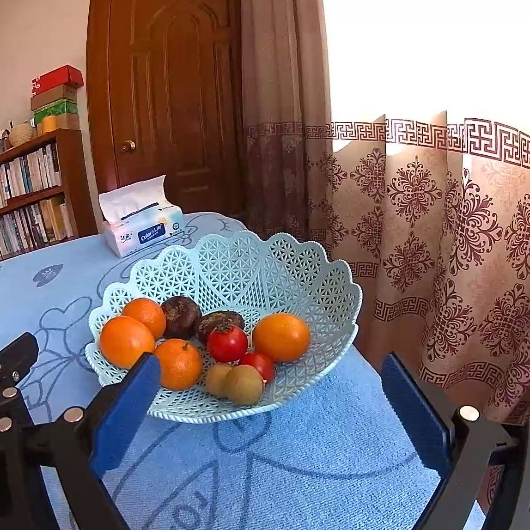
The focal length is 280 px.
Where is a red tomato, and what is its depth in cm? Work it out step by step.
Pixel: (226, 341)
Edges: (207, 343), (247, 343)
Size in pixels = 247 - 207 = 40 px
Actual size ≈ 2.8 cm
Depth = focal length × actual size / size in pixels = 280 × 2.8 / 40 = 19.6 cm
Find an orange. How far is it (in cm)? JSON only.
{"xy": [124, 337], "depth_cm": 17.3}
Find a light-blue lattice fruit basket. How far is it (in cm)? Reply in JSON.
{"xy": [247, 275], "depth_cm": 29.8}
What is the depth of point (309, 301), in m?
0.255
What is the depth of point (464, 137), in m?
0.274
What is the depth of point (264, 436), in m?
0.162
